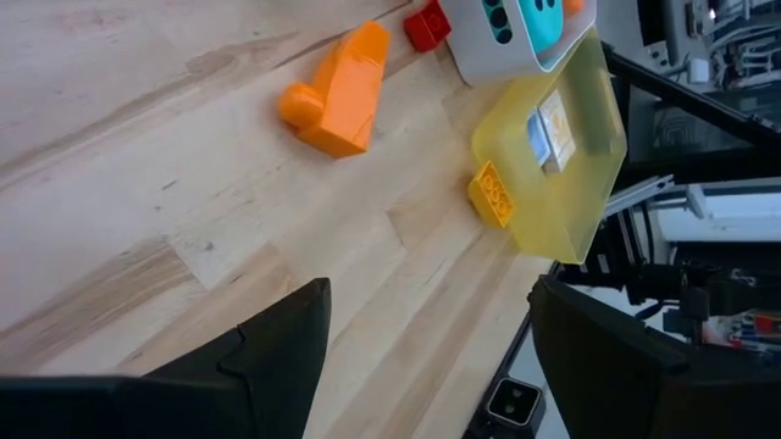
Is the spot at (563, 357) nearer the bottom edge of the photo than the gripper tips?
Yes.
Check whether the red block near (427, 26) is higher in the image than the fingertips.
Yes.
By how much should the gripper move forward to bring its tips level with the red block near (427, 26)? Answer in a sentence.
Looking down the gripper's axis, the fingertips are behind the red block near (427, 26) by 27.3 centimeters.
